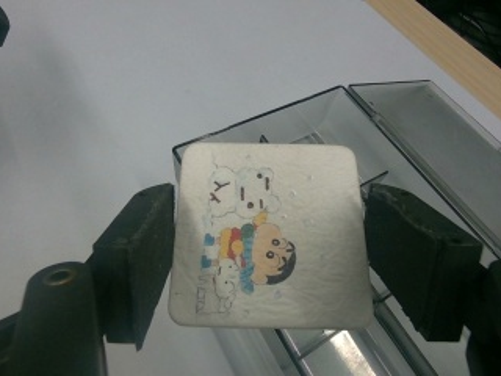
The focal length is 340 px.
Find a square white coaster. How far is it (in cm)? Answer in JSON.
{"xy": [270, 267], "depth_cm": 8.6}
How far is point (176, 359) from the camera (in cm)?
17.2
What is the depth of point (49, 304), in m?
0.06
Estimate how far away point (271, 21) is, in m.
0.32
